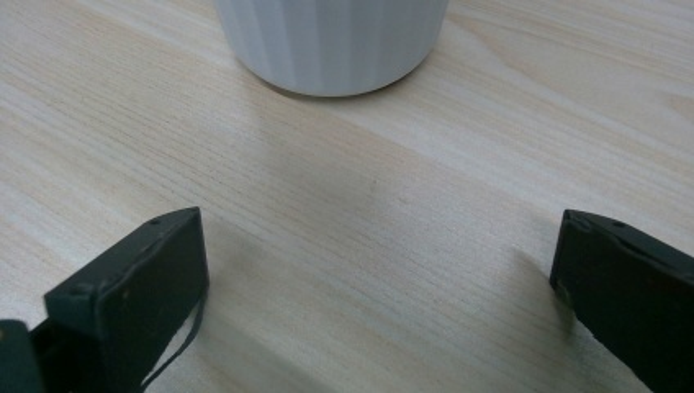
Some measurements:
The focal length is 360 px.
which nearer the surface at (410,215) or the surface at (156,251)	The surface at (156,251).
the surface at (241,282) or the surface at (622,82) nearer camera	The surface at (241,282).
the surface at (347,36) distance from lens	10.3 centimetres.
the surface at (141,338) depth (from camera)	6.1 centimetres.
